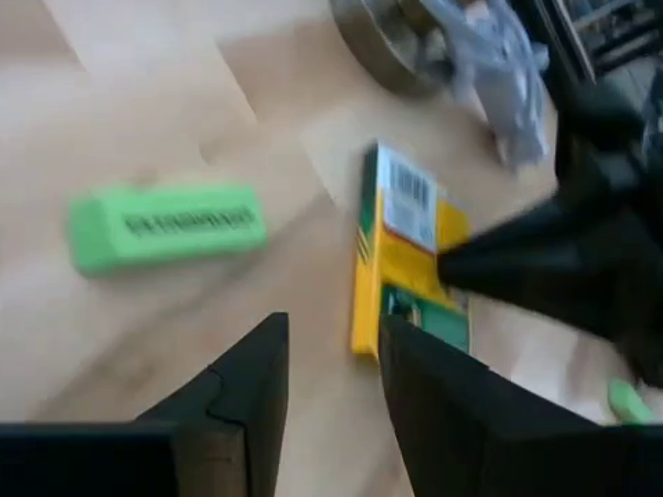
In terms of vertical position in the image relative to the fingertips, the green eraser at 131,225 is further up.
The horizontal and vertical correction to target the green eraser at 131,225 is 2 in to the left and 1 in up.
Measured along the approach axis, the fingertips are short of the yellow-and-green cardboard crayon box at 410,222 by 4 in.
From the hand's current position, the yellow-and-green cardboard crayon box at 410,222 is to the right.
